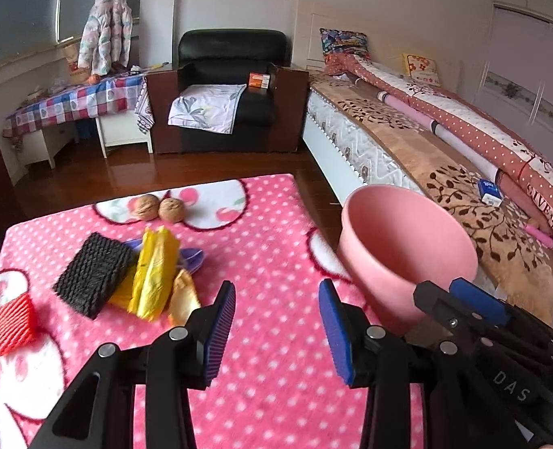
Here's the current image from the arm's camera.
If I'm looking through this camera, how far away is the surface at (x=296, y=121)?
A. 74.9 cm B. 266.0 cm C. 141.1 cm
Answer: C
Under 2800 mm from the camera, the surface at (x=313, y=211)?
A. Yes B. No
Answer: A
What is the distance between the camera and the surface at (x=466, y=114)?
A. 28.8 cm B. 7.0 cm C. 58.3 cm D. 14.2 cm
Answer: C
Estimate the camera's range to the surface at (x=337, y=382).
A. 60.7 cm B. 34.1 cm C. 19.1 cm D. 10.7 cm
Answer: C
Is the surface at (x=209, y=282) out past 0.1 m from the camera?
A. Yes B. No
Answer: A
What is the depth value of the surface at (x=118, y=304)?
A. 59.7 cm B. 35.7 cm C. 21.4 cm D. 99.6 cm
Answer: C
